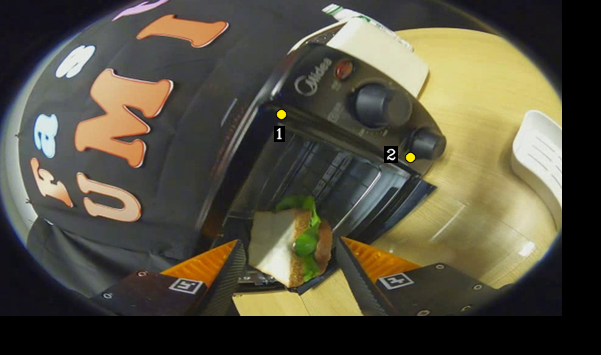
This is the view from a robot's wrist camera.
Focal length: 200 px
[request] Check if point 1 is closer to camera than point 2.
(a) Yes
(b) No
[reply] (a) Yes
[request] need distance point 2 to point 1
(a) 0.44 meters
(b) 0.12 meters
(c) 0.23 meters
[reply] (b) 0.12 meters
